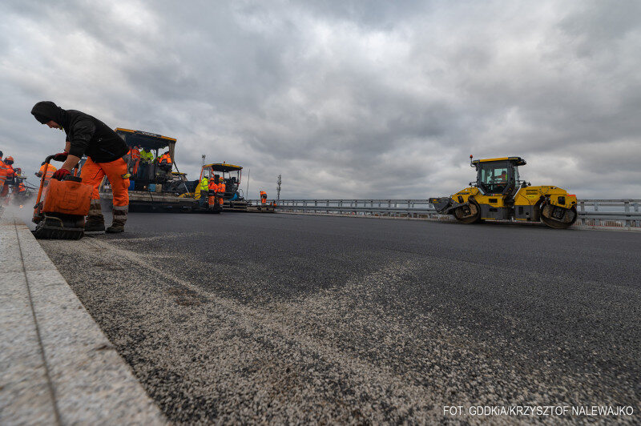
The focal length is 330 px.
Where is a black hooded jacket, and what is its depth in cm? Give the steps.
Position in the image: (83, 132)
Edges: (35, 104), (122, 155)
Span in the image = sqrt((122 - 35)^2 + (155 - 104)^2) = 101 px
Actual span ≈ 104.1 cm
Distance = focal length * actual span / span in the image = 330 * 104.1 / 101 = 340.1 cm
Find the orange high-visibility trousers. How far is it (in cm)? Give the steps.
Position in the image: (113, 176)
Edges: (85, 162), (128, 194)
Span in the image = sqrt((128 - 85)^2 + (194 - 162)^2) = 54 px
Actual span ≈ 63.2 cm
Distance = focal length * actual span / span in the image = 330 * 63.2 / 54 = 386.2 cm
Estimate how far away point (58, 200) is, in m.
3.03
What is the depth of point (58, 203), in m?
3.03
